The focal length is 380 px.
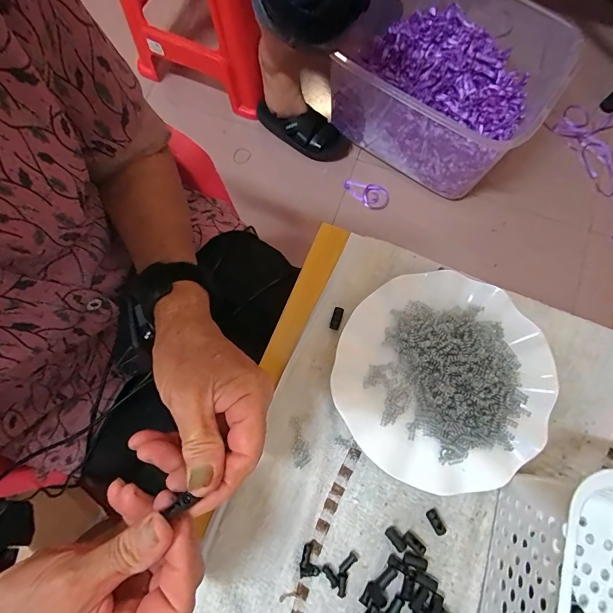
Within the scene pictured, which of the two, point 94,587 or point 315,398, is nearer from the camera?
point 94,587

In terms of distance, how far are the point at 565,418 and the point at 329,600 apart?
255mm

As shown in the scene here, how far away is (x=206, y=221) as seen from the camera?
0.438 m

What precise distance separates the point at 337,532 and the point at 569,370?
0.255 m

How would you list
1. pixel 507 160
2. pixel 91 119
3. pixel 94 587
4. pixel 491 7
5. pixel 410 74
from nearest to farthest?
pixel 94 587, pixel 91 119, pixel 410 74, pixel 507 160, pixel 491 7

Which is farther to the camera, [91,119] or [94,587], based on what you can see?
[91,119]

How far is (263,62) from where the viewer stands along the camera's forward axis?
32.29 inches

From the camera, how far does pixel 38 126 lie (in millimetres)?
241

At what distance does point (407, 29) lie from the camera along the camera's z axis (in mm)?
837

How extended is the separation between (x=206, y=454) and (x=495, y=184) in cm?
93.2

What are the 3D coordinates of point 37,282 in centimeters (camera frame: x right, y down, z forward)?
(-21.3, -1.9, 29.9)

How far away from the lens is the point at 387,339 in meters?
0.346

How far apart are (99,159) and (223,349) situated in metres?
0.204

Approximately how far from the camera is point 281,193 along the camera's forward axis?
96.9cm

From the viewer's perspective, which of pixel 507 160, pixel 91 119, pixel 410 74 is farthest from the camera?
pixel 507 160

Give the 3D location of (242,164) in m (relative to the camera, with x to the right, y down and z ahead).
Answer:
(-0.167, -0.371, 0.980)

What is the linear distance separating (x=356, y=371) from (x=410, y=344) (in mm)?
56

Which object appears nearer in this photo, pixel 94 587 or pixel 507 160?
pixel 94 587

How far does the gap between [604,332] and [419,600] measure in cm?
29.1

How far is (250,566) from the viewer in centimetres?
30.8

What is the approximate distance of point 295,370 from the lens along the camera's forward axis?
347 mm

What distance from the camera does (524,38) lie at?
101.7cm

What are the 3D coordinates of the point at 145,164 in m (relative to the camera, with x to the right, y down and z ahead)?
(-0.147, -0.130, 0.343)
